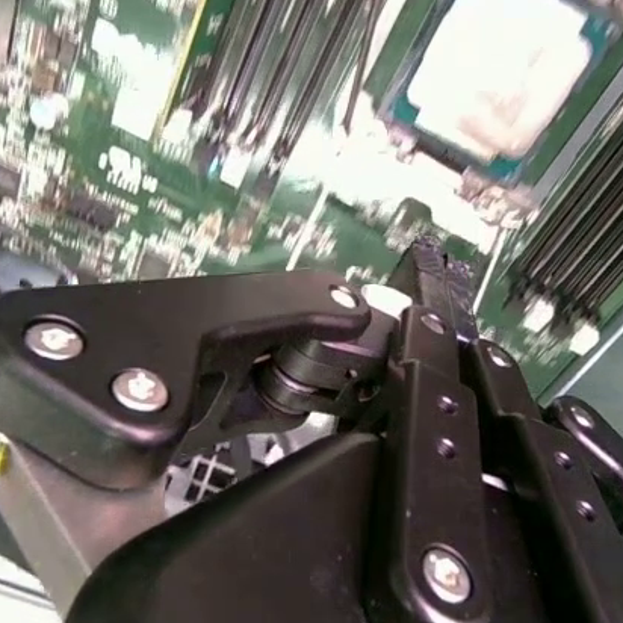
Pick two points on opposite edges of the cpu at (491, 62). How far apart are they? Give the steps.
Actual span ≈ 4.3 cm
Edge pixels: (438, 29), (560, 105)
Span in pixels = √((560 − 438)² + (105 − 29)²) = 144 px
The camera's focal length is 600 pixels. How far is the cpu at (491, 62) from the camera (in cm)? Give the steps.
Distance from the camera = focal length × actual span ÷ span in pixels = 600 × 4.3 ÷ 144 = 17.9 cm
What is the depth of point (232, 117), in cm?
19.0
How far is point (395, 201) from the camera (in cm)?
20.9
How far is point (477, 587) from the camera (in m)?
0.063
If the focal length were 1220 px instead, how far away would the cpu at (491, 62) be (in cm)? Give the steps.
Distance from the camera = focal length × actual span ÷ span in pixels = 1220 × 4.3 ÷ 144 = 36.4 cm
